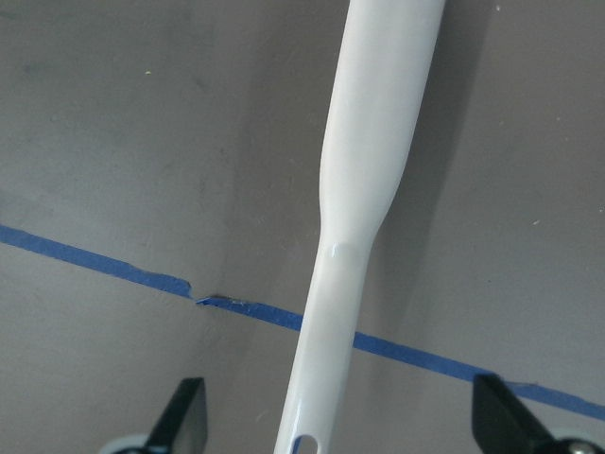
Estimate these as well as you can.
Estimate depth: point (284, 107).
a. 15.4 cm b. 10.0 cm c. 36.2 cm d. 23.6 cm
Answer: d.
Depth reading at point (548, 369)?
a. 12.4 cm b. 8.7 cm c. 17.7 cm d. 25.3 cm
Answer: d.
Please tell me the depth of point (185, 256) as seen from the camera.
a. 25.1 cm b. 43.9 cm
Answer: a.
